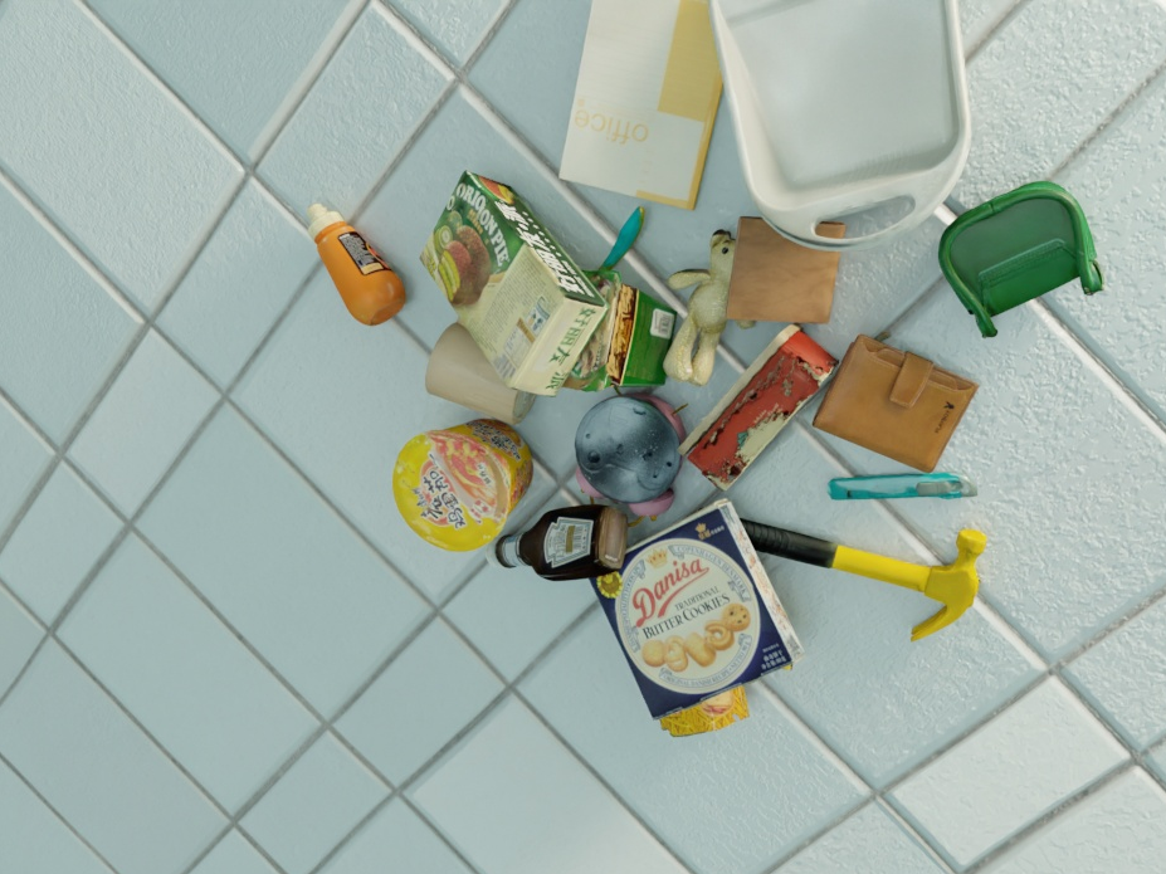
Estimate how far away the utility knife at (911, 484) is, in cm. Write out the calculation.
Opposite edges: (828, 487), (974, 485)
Actual size parallel to the image plane ≈ 14.9 cm
Size in pixels = √((974 - 828)² + (487 - 485)²) = 146 px
Focal length ≈ 1150 px
Distance from the camera = focal length · actual size / size in pixels = 1150 · 14.9 / 146 = 117.4 cm
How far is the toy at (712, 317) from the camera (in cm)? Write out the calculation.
Opposite edges: (713, 233), (707, 383)
Actual size parallel to the image plane ≈ 15.0 cm
Size in pixels = √((713 - 707)² + (383 - 233)²) = 150 px
Distance from the camera = focal length · actual size / size in pixels = 1150 · 15.0 / 150 = 115.0 cm
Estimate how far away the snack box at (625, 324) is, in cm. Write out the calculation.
Opposite edges: (614, 272), (589, 391)
Actual size parallel to the image plane ≈ 12.3 cm
Size in pixels = √((614 - 589)² + (391 - 272)²) = 122 px
Distance from the camera = focal length · actual size / size in pixels = 1150 · 12.3 / 122 = 115.9 cm
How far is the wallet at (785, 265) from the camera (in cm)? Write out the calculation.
Opposite edges: (731, 269), (838, 269)
Actual size parallel to the image plane ≈ 10.3 cm
Size in pixels = 838 - 731 = 107 px
Distance from the camera = focal length · actual size / size in pixels = 1150 · 10.3 / 107 = 110.7 cm
